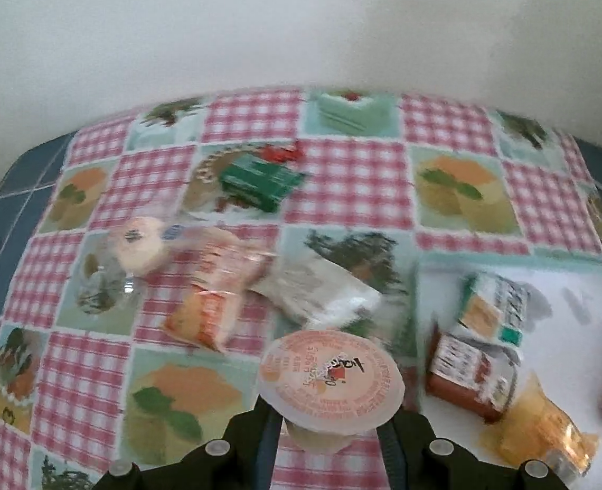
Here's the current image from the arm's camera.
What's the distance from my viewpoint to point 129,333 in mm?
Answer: 261
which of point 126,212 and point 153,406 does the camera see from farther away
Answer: point 126,212
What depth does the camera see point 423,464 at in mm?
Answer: 63
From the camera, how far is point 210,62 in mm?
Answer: 412
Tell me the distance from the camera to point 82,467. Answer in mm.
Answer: 191
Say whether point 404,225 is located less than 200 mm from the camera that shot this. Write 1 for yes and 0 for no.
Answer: 0
